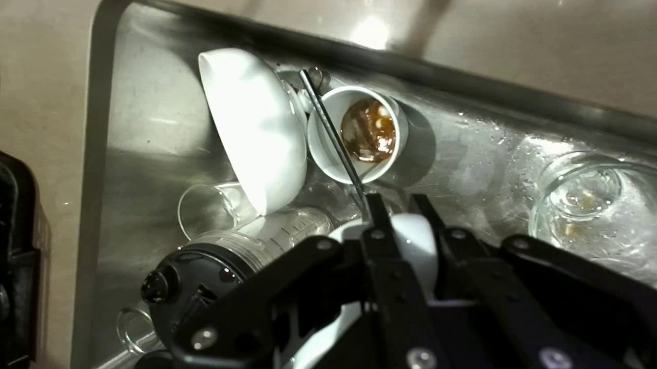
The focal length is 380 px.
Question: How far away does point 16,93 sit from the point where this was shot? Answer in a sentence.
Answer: From where the picture was taken, point 16,93 is about 328 mm away.

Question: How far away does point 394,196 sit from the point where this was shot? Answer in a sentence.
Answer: From where the picture was taken, point 394,196 is about 412 mm away.

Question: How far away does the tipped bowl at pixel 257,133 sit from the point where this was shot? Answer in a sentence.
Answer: From where the picture was taken, the tipped bowl at pixel 257,133 is about 302 mm away.

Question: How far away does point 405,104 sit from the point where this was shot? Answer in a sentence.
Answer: From where the picture was taken, point 405,104 is about 386 mm away.

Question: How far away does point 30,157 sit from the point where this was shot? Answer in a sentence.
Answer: From where the picture was taken, point 30,157 is about 333 mm away.

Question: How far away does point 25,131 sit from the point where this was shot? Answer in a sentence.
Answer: From where the picture was taken, point 25,131 is about 330 mm away.

